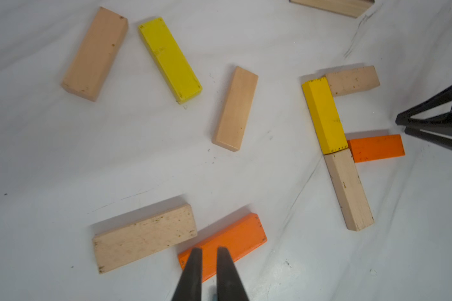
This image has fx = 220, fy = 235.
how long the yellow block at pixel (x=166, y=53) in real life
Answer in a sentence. I'd guess 0.090 metres.
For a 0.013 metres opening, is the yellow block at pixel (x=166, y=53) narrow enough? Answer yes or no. no
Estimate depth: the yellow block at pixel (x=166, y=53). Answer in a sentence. Its depth is about 0.231 metres.
